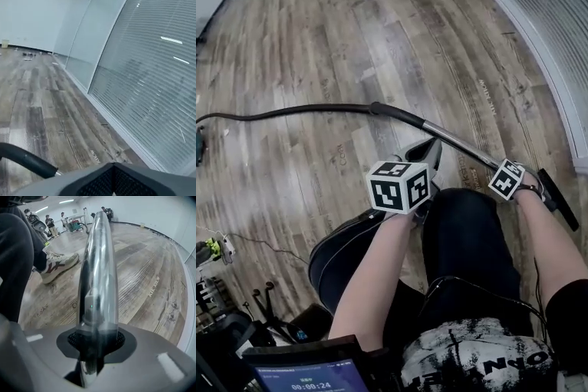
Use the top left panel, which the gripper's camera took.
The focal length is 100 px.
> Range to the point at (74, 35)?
I'd say 182 centimeters.
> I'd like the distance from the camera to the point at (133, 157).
53 centimeters from the camera.
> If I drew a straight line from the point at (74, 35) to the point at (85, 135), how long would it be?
Just about 192 centimeters.
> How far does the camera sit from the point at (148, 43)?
The camera is 63 centimeters from the point at (148, 43).
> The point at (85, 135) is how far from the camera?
Maybe 59 centimeters.
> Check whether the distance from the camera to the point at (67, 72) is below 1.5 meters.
Nope
